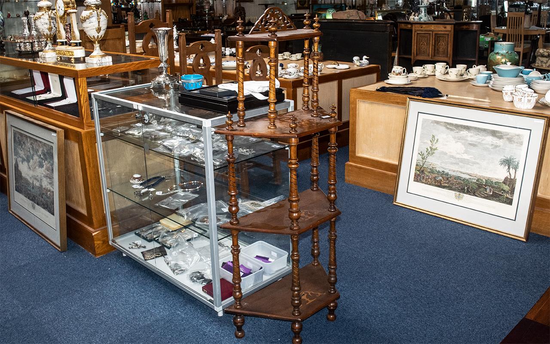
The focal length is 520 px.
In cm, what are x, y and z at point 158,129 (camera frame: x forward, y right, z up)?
(292, -66, 24)

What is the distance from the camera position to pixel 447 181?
12.3 feet

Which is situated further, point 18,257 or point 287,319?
point 18,257

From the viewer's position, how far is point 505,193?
347 centimetres

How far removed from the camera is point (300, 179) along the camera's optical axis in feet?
15.3

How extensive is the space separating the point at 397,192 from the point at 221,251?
172 centimetres

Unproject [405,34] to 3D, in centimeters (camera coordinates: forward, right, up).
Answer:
(866, 218, 229)

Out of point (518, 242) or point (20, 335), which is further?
point (518, 242)

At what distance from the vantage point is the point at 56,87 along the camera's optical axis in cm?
354

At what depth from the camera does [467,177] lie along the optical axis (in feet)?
12.0

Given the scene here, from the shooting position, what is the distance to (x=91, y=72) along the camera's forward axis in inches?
123

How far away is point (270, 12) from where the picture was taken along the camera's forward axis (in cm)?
221

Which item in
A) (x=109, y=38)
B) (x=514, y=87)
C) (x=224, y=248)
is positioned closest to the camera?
(x=224, y=248)

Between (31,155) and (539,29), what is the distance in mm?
8804

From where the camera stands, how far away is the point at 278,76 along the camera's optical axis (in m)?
5.09

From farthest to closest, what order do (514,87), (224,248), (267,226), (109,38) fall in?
(109,38)
(514,87)
(224,248)
(267,226)

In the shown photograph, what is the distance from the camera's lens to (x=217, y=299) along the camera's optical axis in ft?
8.59

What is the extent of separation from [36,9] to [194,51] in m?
2.97

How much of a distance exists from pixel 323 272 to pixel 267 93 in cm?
98

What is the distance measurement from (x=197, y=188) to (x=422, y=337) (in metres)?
1.36

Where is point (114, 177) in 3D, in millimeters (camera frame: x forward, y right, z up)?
(3271, -1013, -34)

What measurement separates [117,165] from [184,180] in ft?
1.98

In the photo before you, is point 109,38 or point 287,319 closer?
point 287,319
